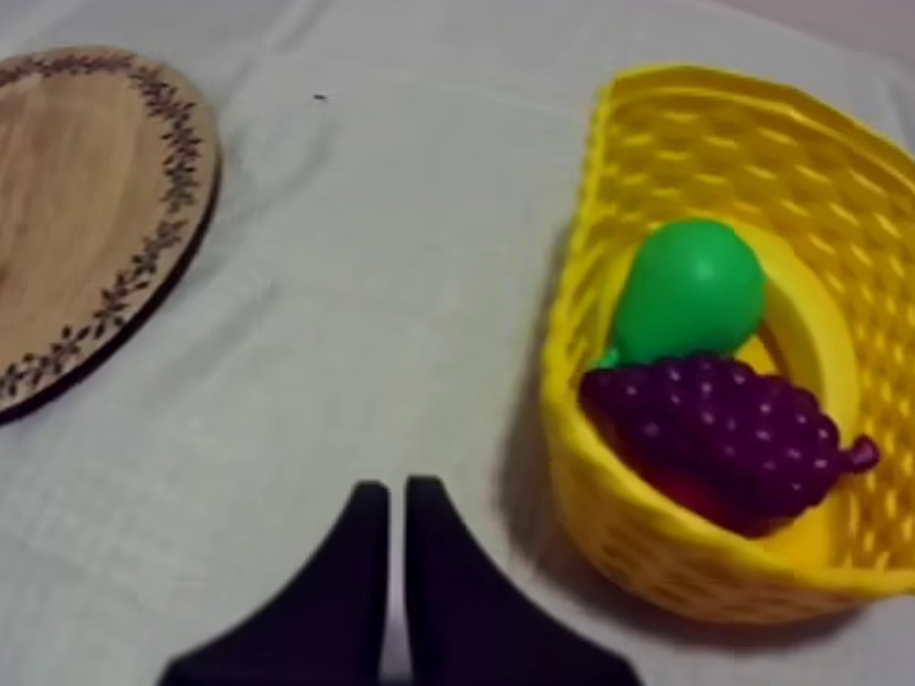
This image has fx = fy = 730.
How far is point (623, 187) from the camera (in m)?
0.312
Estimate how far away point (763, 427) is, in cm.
25.9
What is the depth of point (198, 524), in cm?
27.4
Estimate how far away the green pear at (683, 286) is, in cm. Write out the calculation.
Physical span: about 5.7 cm
Edges: (683, 220), (683, 355)
Span in the image = 355 - 220 = 135 px
Depth = focal length * physical span / span in the image = 730 * 5.7 / 135 = 30.8 cm
